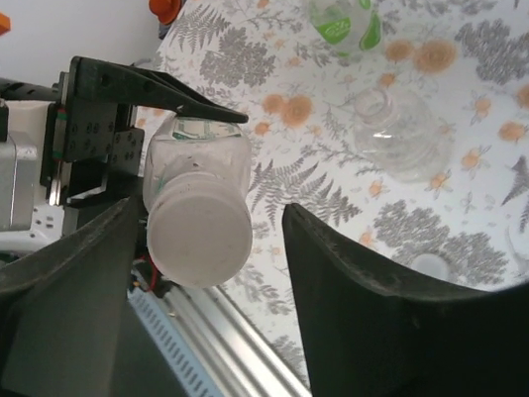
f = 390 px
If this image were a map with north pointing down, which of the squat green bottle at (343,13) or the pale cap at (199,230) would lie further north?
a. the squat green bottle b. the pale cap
b
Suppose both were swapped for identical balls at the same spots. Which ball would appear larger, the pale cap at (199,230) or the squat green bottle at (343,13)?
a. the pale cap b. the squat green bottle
a
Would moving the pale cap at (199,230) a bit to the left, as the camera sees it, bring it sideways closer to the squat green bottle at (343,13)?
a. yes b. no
b
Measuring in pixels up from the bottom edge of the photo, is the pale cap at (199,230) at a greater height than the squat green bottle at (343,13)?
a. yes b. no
b
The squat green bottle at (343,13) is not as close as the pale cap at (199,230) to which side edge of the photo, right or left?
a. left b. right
a
